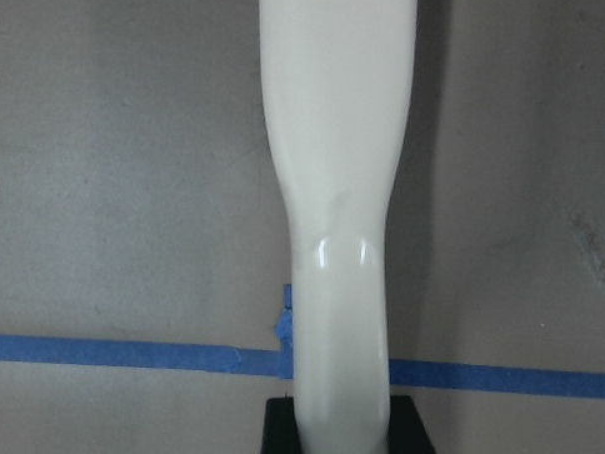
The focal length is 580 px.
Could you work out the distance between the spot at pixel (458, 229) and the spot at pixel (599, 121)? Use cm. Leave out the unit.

5.9

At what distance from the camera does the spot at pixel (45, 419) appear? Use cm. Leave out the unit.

21.2

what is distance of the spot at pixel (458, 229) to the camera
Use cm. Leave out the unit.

20.2

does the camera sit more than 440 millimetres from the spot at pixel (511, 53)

No.

